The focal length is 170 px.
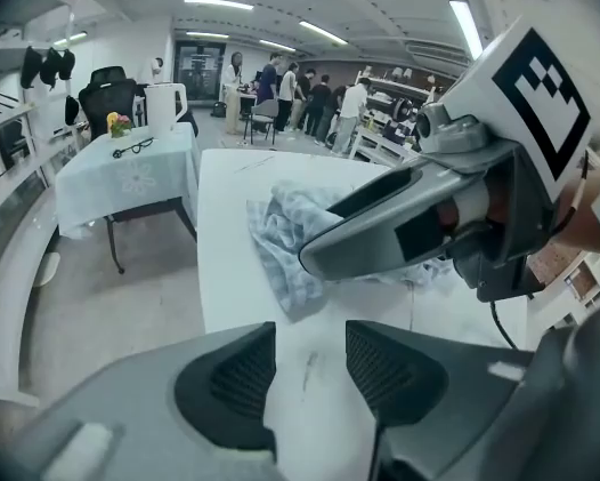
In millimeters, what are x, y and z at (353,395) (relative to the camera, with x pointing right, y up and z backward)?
(40, -122, -105)

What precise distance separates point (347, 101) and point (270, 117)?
1523mm

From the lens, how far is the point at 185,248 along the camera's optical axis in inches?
40.17

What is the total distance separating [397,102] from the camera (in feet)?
4.201

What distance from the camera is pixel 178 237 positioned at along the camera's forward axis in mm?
1067

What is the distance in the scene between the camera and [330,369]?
0.120m

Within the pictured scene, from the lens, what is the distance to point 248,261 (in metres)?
0.179

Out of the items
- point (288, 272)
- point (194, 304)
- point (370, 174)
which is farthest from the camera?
point (194, 304)

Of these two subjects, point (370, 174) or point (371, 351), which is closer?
point (371, 351)

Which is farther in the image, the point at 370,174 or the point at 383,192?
the point at 370,174

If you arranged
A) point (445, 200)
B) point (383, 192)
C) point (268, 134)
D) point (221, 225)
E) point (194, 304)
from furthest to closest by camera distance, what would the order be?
1. point (268, 134)
2. point (194, 304)
3. point (221, 225)
4. point (383, 192)
5. point (445, 200)

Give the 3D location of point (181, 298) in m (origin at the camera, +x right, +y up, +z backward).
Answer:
(-0.635, -0.313, -0.805)

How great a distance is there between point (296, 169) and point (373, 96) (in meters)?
4.147

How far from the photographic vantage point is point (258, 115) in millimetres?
2523

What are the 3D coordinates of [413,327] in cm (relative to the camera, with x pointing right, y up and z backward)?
(12.5, -9.7, -15.7)

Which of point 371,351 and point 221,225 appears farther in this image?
point 221,225

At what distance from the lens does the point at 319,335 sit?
0.461 feet

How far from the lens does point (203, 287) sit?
14.6 cm

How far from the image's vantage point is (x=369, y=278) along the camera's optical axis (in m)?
0.200

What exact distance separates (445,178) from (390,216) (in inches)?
1.31

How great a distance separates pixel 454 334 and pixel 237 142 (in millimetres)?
3346

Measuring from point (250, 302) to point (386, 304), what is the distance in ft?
0.479
